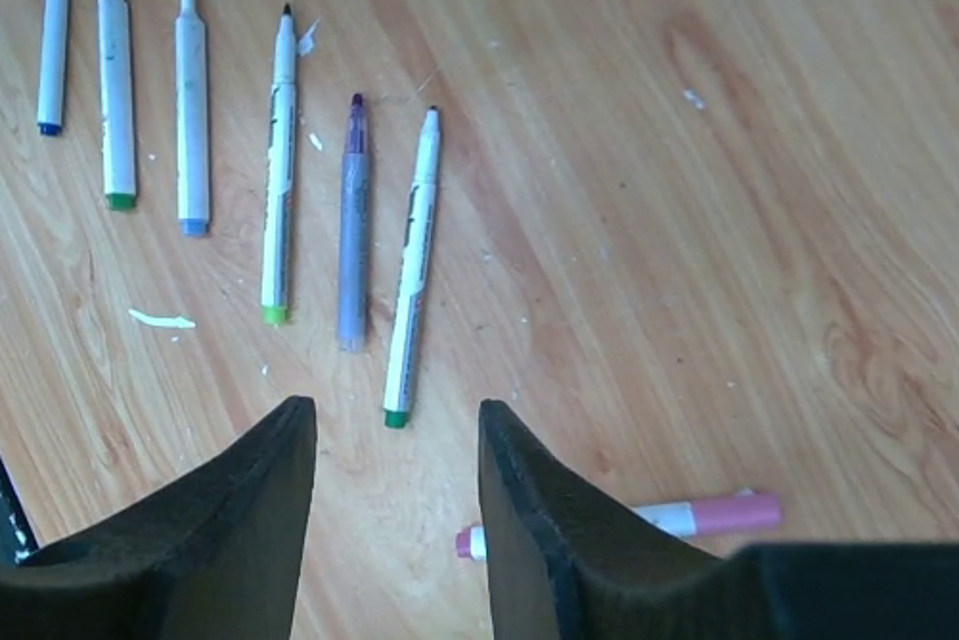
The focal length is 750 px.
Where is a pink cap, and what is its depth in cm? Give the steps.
Position in the image: (741, 512)
Edge pixels: (696, 517), (780, 509)
Size in pixels = √((780 − 696)² + (517 − 509)²) = 84 px
Physical size ≈ 3.0 cm
Distance = focal length × physical size ÷ size in pixels = 750 × 3.0 ÷ 84 = 26.8 cm
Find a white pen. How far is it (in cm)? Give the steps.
Position in the image: (418, 244)
Edge pixels: (394, 428), (432, 108)
Size in pixels = √((432 − 394)² + (428 − 108)²) = 322 px
Physical size ≈ 13.0 cm
Distance = focal length × physical size ÷ size in pixels = 750 × 13.0 ÷ 322 = 30.3 cm
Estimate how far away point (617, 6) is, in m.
0.29
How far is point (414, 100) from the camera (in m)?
0.31
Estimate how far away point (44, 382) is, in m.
0.35
